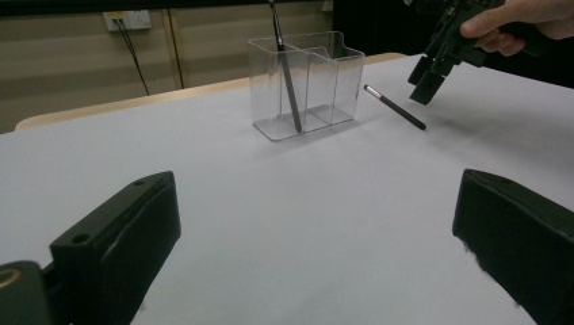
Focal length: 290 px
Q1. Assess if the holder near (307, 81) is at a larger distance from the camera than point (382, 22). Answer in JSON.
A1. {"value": false}

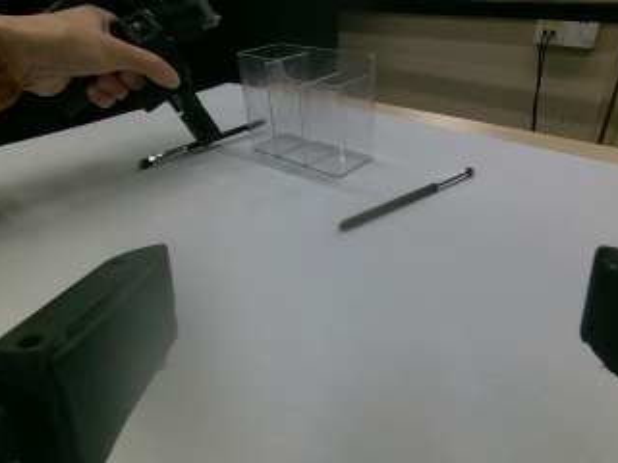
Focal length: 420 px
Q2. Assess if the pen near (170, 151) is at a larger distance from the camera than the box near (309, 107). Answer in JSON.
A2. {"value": true}

